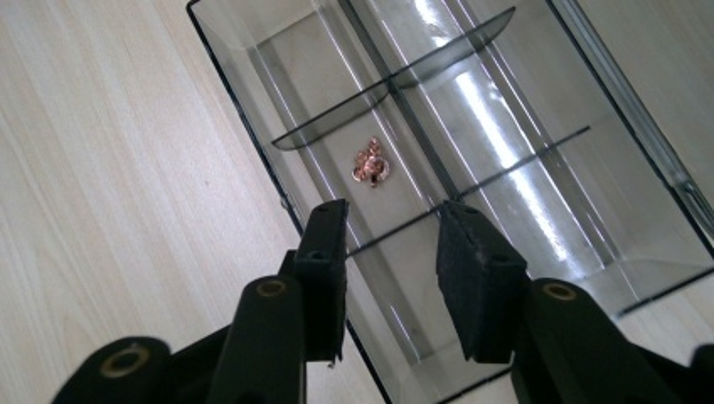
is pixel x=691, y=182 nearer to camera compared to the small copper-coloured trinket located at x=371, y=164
Yes
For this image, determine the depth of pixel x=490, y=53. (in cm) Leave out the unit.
17.7
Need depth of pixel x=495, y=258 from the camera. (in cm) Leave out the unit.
7.0
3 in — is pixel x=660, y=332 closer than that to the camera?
No
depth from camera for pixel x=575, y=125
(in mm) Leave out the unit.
171
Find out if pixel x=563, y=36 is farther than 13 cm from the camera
Yes
